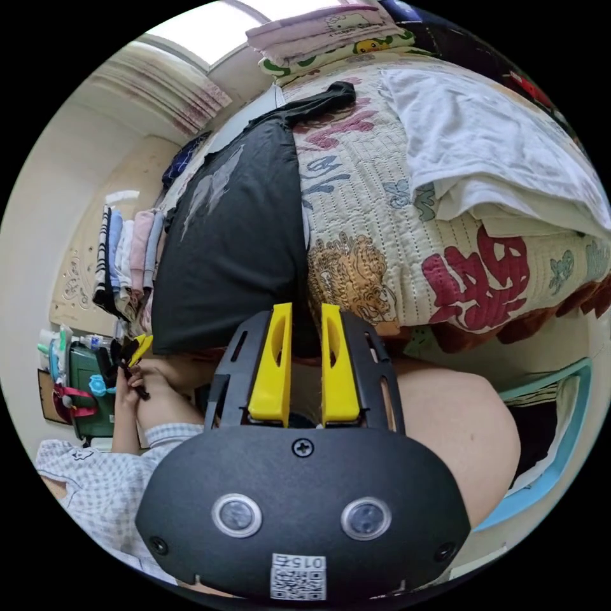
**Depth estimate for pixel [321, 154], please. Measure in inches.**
Around 9.6 in

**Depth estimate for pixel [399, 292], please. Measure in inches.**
Around 6.4 in

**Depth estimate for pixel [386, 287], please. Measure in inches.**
Around 6.6 in

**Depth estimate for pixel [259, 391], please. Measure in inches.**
Around 2.6 in

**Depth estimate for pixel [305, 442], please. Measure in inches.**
Around 1.8 in

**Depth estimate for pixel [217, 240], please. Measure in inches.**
Around 11.1 in

